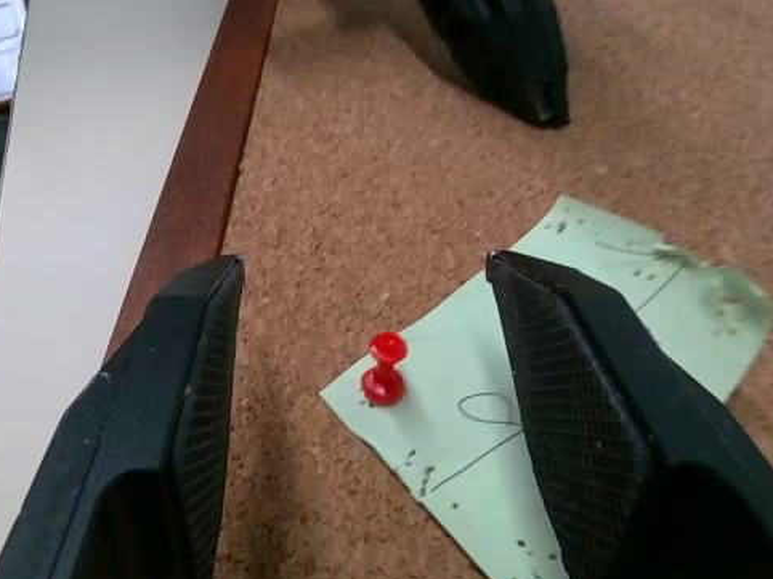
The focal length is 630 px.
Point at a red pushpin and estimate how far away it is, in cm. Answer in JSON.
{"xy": [382, 380], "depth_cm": 11.9}
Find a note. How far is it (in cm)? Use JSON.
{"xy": [453, 445], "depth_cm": 11.4}
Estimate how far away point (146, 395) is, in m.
0.067
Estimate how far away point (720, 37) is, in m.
0.220
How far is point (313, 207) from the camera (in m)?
0.159
